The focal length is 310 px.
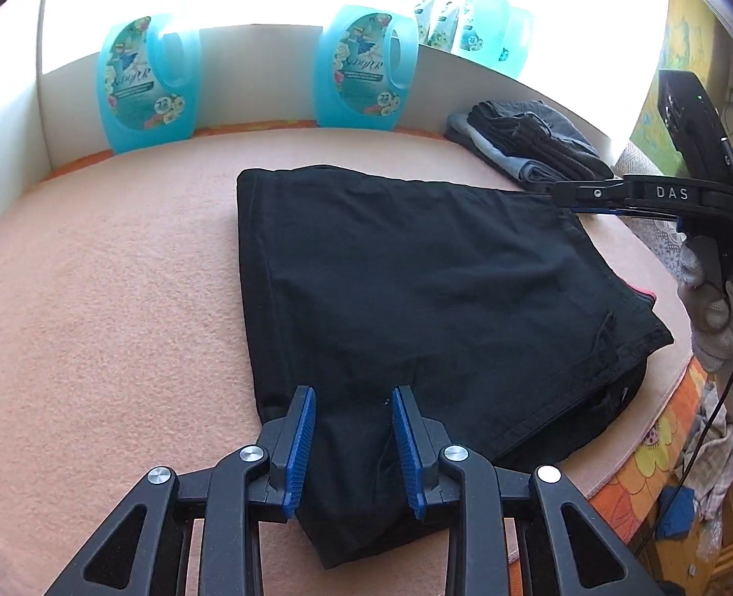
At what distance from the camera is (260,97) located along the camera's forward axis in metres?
0.41

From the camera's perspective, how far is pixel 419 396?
12.4 cm

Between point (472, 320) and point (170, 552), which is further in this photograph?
point (472, 320)

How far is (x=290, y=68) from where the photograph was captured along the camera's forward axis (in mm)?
387

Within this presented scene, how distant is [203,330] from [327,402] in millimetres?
74

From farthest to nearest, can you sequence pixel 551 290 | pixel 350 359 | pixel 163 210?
pixel 163 210 → pixel 551 290 → pixel 350 359

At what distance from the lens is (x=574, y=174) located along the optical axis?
388 mm

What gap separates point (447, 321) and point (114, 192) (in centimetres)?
32.8

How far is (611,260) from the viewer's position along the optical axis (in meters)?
0.33

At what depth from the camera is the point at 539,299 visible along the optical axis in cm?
18.0

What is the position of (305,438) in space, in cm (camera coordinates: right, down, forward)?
(-1.9, 4.4, 8.9)

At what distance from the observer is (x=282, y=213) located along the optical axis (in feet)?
0.60

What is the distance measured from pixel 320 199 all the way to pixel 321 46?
33.7cm

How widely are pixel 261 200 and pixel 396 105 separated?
0.37 metres

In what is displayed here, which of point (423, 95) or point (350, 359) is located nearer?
point (350, 359)

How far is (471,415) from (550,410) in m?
0.04

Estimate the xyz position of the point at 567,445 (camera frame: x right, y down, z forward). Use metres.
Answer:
(0.100, 0.071, 0.118)

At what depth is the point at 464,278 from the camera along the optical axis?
0.18 metres

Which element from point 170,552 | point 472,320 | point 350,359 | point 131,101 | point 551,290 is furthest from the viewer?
point 131,101

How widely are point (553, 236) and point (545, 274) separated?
77mm

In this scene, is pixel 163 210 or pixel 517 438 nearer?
pixel 517 438

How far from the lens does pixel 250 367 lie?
13.3 cm

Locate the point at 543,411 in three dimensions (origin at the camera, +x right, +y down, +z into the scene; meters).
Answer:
(0.080, 0.050, 0.119)
